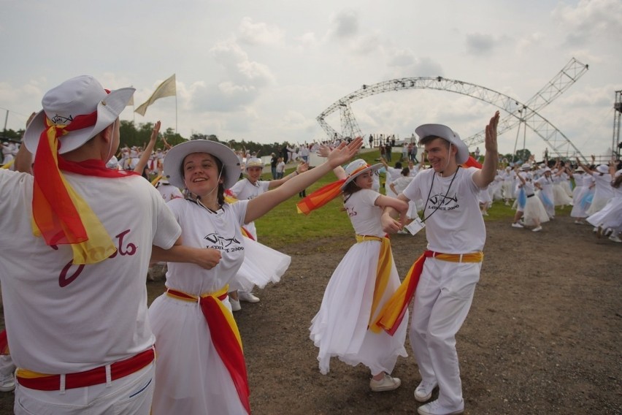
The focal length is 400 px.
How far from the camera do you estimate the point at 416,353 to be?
4062mm

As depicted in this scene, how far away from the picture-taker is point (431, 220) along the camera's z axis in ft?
13.4

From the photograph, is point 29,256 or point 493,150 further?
point 493,150

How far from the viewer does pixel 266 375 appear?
4.48 m

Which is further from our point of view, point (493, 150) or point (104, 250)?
point (493, 150)

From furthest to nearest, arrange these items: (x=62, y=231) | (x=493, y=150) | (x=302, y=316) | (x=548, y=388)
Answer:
1. (x=302, y=316)
2. (x=548, y=388)
3. (x=493, y=150)
4. (x=62, y=231)

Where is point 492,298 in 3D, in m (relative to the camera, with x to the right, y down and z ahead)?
(3.15, 1.58, 6.87)

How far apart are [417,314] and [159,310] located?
2519mm

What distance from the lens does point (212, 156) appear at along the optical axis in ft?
9.70

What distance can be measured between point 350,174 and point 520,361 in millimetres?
3033

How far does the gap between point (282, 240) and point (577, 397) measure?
842 cm

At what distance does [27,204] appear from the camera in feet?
5.18

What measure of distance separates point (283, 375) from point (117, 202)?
11.1 feet

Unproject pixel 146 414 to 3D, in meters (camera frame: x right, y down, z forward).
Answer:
(-0.80, 1.01, 1.93)

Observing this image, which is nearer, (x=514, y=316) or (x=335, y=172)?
(x=335, y=172)

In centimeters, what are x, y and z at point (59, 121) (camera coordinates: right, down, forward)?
(-104, -36, 164)

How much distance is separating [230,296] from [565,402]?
449 centimetres

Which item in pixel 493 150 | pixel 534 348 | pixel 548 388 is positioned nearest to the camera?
pixel 493 150

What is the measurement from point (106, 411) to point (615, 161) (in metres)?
17.0

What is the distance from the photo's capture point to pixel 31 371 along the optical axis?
65.4 inches

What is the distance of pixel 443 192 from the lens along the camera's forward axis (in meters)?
4.04

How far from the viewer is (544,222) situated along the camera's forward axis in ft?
51.3

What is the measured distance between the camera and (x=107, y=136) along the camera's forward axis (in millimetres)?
1771
